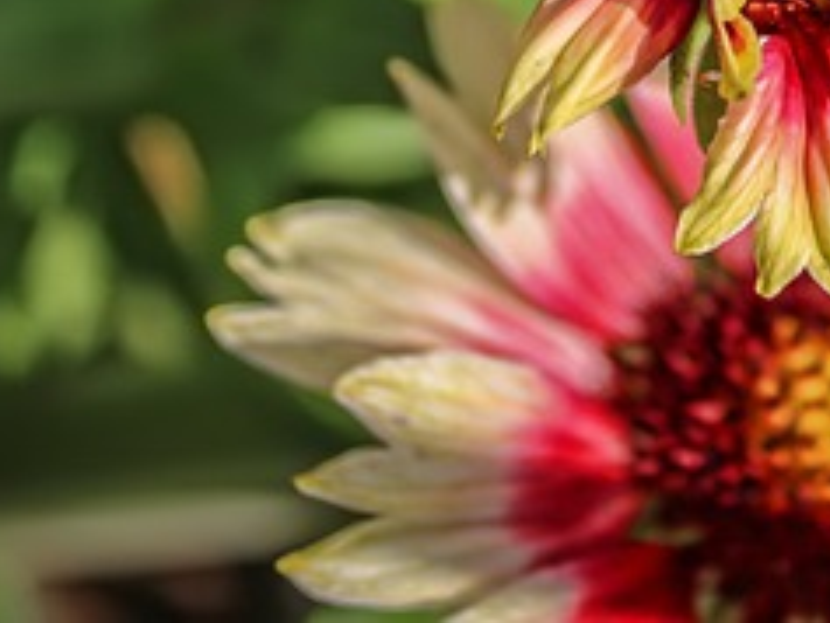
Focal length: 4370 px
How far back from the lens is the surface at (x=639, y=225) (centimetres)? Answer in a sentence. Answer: Relative to the camera, the surface at (x=639, y=225) sits at a depth of 29.7 cm.
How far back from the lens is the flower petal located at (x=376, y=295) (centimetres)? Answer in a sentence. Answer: Relative to the camera, the flower petal located at (x=376, y=295) sits at a depth of 28.0 cm.
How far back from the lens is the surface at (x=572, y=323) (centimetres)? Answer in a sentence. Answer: Relative to the camera, the surface at (x=572, y=323) sits at a depth of 29.3 cm.
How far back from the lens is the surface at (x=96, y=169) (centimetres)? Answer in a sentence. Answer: Relative to the camera, the surface at (x=96, y=169) sits at a depth of 37.8 cm.
